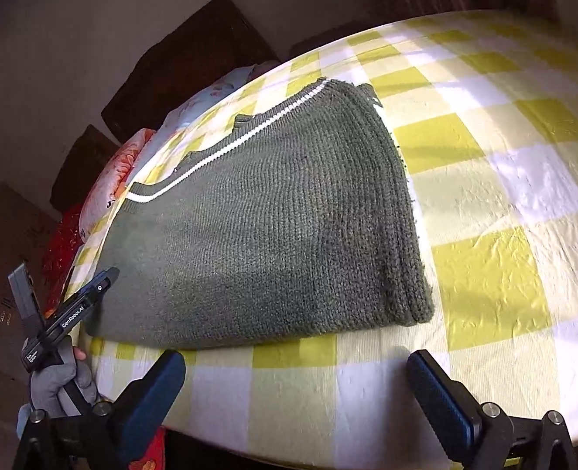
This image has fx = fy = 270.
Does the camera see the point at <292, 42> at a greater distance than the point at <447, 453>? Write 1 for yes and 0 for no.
1
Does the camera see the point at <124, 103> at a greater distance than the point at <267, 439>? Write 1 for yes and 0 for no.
1
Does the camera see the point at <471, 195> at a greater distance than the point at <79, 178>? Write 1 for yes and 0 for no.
0
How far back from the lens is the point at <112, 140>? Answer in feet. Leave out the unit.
6.8
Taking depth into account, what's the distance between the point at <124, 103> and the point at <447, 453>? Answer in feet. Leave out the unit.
8.1
